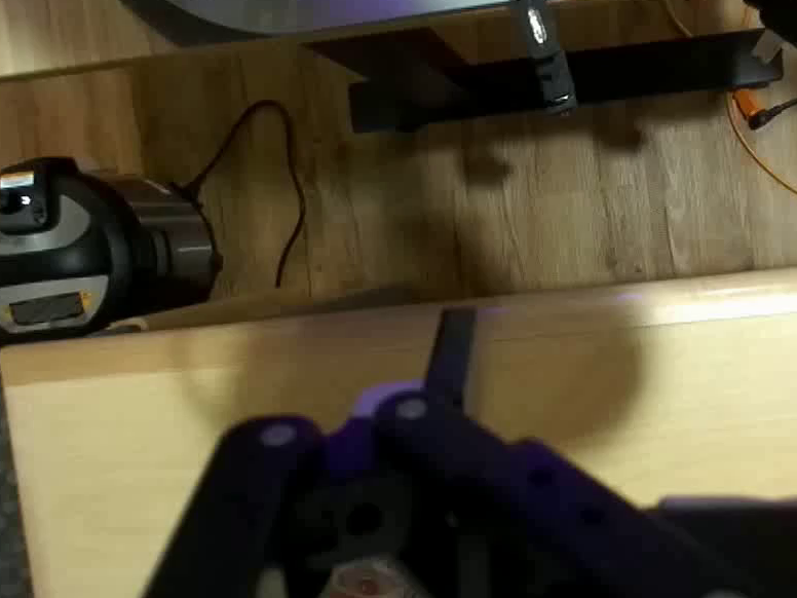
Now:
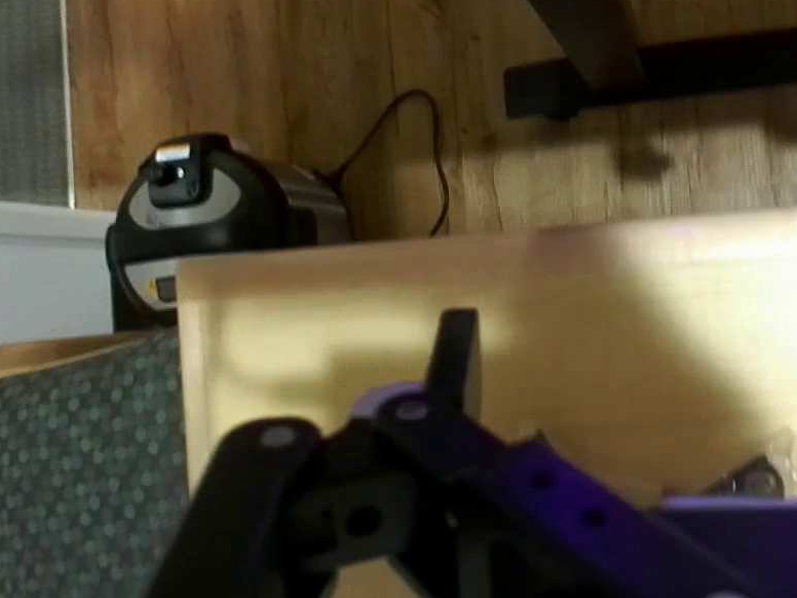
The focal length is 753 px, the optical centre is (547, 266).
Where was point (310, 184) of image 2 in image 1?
[164, 199]
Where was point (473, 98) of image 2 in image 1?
[324, 109]
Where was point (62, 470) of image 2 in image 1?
out of view
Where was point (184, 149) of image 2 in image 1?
[28, 176]
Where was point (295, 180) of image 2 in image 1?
[147, 197]
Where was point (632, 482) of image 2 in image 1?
hidden
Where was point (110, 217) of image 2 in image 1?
out of view
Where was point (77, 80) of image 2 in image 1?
out of view
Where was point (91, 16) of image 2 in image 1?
out of view
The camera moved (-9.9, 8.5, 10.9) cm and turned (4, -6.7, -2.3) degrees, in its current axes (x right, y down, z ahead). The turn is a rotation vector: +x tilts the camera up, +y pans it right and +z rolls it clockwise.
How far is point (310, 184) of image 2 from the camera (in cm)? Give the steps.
Match in image 1: (164, 199)
Lens distortion: small
Corrected for the turn = (164, 199) rotated by (-4, 6.7, 2.3) degrees = (272, 241)
Shift in y = 241 - 184 = 57 px
Pixels from centre = 241 - 266 = -25 px
Depth = (focal length · move down - pixels from centre · move ahead) / shift = (753 · 8.5 - (-25) · 10.9) / 57 = (6400.5 - (-272.5)) / 57 = 6673 / 57 = 117.1 cm
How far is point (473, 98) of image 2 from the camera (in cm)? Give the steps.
Match in image 1: (324, 109)
Lens distortion: small
Corrected for the turn = (324, 109) rotated by (-4, 6.7, 2.3) degrees = (424, 160)
Shift in y = 160 - 98 = 62 px
Pixels from centre = 160 - 266 = -106 px
Depth = (focal length · move down - pixels from centre · move ahead) / shift = (753 · 8.5 - (-106) · 10.9) / 62 = (6400.5 - (-1155.4)) / 62 = 7555.9 / 62 = 121.9 cm
